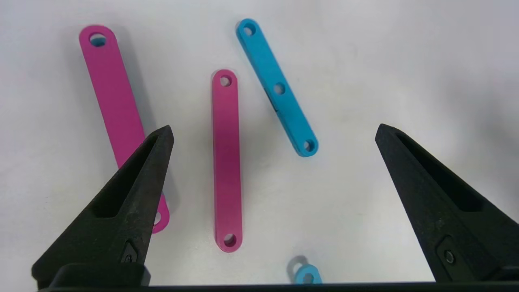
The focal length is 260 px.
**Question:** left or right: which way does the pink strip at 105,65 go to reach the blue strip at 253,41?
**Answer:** right

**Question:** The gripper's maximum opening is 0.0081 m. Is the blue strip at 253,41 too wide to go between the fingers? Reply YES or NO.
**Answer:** YES

